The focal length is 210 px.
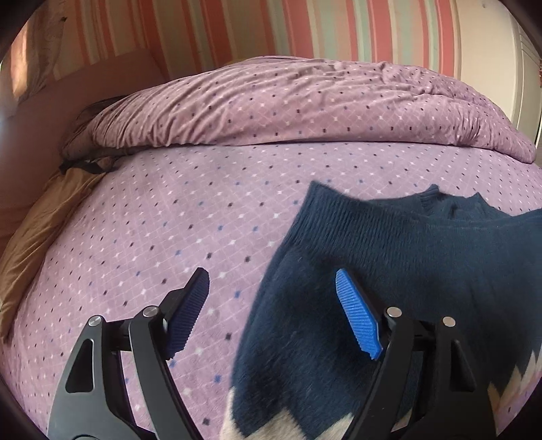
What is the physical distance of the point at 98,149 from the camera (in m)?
0.58

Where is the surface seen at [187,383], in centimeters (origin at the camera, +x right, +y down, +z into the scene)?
(-8.3, 16.5, 14.6)

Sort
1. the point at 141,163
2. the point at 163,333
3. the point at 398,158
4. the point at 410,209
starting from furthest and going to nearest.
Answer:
the point at 141,163 → the point at 398,158 → the point at 410,209 → the point at 163,333

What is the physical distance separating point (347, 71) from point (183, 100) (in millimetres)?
462

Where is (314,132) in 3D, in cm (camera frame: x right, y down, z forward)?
(9.4, -18.4, 42.3)

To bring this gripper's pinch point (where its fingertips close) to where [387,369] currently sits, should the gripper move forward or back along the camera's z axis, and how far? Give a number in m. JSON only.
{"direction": "back", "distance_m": 0.087}

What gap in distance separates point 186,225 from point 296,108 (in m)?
0.33

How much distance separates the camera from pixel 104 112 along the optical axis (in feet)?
1.69

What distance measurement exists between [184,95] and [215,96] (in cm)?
10.0

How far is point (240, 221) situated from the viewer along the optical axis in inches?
11.98

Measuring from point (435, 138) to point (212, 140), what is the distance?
0.57 m

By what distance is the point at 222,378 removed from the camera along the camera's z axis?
0.499 ft

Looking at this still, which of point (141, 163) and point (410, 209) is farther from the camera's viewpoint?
point (141, 163)

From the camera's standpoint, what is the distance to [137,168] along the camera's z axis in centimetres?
50.0

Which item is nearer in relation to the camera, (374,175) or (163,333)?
(163,333)

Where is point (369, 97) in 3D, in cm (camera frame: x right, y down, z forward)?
(22.8, -27.8, 38.9)

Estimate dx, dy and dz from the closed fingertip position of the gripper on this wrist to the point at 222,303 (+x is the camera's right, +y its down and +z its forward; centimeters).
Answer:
(-5.4, 6.2, 8.5)

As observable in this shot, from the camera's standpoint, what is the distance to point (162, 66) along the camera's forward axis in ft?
3.70

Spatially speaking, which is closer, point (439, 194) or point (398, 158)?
point (439, 194)

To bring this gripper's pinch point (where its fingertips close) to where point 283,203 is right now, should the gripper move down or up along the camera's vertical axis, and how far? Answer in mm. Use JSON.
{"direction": "up", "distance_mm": 56}

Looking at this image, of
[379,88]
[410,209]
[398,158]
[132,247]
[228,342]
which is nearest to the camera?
[228,342]

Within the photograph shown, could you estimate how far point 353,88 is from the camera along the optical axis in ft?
1.33

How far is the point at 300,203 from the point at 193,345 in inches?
9.29

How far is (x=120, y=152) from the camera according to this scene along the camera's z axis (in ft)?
1.94

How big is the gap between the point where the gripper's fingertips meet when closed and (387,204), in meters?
0.21

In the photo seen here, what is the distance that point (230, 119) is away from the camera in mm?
441

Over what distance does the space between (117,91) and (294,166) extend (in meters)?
1.24
